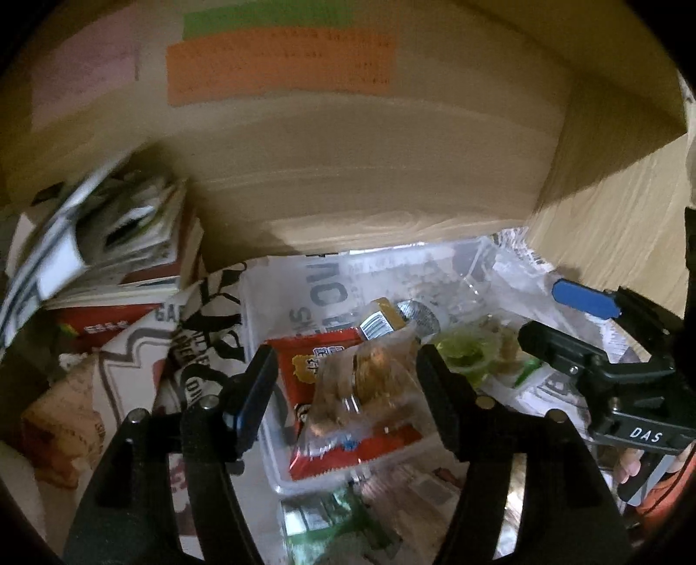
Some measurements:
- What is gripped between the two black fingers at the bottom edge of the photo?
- Nothing; they are open
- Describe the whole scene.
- A pale plastic container holding a red packet, a clear bag and other small items sits on printed paper in a wood-grained space. Books and papers are piled on the left, and coloured notes are stuck to the back wall. Black gripper fingers reach in from the bottom, and another black device marked DAS is at the right.
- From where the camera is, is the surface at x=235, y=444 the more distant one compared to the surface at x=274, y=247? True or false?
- False
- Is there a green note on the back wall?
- Yes, there is a green note near the top of the wall.
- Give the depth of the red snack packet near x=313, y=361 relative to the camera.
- 7.7 in.
